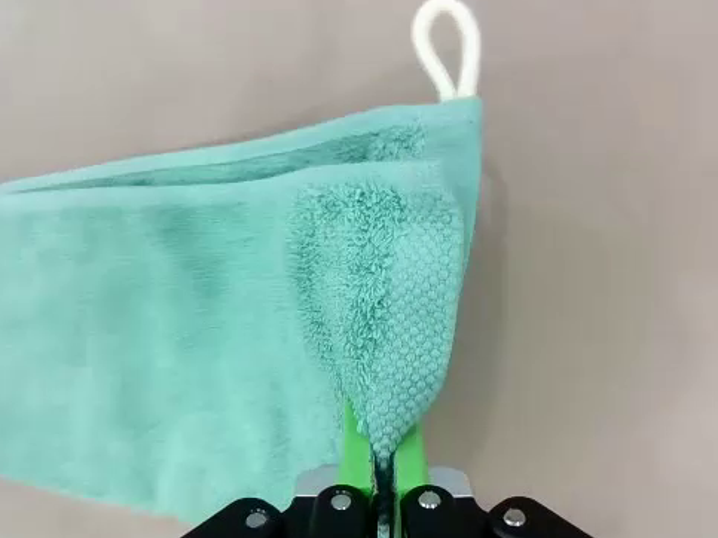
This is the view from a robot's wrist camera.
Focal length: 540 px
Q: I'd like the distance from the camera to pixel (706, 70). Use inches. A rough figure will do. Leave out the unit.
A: 7
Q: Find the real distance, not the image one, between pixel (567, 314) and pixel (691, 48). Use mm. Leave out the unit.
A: 131
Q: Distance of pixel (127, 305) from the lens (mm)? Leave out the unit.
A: 233
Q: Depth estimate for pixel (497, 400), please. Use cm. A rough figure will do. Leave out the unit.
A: 23
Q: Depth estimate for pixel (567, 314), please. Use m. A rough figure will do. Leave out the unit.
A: 0.22
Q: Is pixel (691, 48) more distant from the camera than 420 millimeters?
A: No
